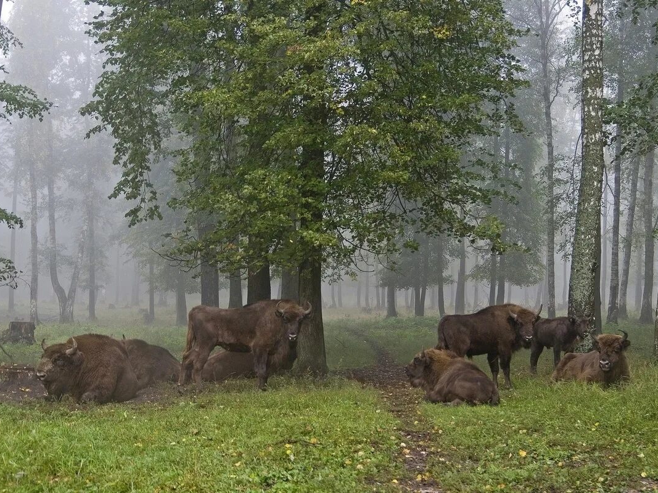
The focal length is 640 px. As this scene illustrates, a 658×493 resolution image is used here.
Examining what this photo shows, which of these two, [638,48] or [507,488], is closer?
[507,488]

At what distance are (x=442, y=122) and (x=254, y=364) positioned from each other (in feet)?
22.6

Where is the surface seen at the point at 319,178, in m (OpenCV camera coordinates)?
(-0.20, -1.44, 13.61)

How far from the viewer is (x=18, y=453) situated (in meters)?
7.14

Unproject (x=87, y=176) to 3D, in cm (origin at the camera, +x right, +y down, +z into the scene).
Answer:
(-1748, -506, 4672)

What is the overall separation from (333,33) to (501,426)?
26.2ft

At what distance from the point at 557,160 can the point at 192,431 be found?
23860mm

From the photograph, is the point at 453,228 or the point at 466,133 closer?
the point at 453,228

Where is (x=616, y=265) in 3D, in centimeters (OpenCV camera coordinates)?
(1246, 84, 2786)

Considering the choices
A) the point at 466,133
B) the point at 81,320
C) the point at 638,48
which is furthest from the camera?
the point at 81,320

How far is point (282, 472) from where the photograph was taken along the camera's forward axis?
6722mm

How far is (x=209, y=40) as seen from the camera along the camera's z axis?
15873 mm

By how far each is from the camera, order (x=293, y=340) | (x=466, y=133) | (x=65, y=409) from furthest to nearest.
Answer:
(x=466, y=133)
(x=293, y=340)
(x=65, y=409)

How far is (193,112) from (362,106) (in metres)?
4.25

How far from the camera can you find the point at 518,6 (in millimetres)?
37703

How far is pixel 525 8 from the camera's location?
125 feet

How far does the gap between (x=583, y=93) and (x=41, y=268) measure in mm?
56823

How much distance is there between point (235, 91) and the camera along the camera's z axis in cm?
1292

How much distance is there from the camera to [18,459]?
276 inches

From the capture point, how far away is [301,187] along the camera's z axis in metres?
13.1

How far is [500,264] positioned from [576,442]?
1171 inches

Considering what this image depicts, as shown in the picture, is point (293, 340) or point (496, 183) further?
point (496, 183)

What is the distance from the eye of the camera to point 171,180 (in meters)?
38.2
